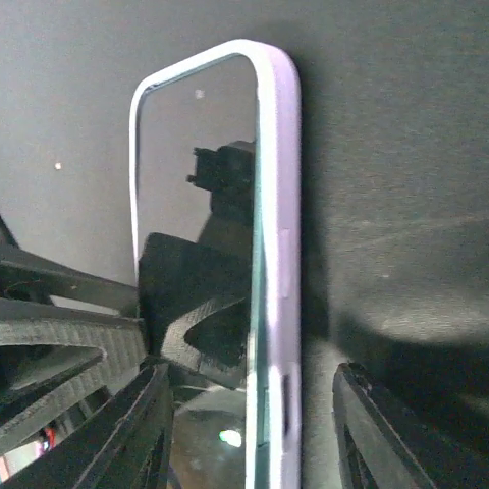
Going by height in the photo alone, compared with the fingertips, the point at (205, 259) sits higher.
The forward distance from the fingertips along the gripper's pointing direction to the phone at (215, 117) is 5 cm.
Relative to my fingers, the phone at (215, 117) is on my left.
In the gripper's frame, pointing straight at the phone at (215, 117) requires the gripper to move up.
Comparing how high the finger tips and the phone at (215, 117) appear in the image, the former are lower.
